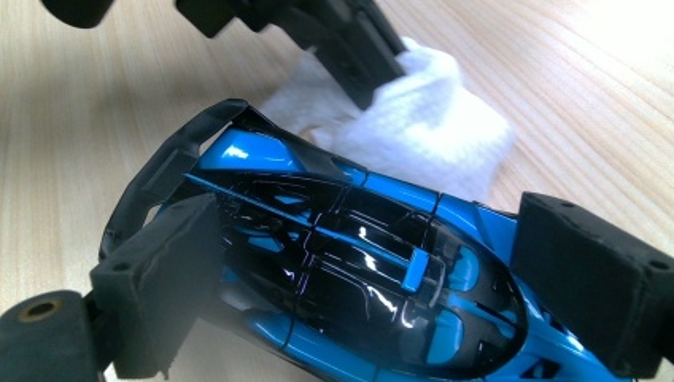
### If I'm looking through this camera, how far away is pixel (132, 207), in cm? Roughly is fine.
Roughly 10 cm from the viewpoint.

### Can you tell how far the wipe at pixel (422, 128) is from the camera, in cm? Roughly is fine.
The wipe at pixel (422, 128) sits about 13 cm away.

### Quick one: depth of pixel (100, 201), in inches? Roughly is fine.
Pixel (100, 201) sits about 6 in away.

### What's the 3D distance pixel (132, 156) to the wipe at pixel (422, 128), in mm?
~126 mm

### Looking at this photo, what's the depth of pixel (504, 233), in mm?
The camera is 101 mm from pixel (504, 233).

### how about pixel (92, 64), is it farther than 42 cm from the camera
No

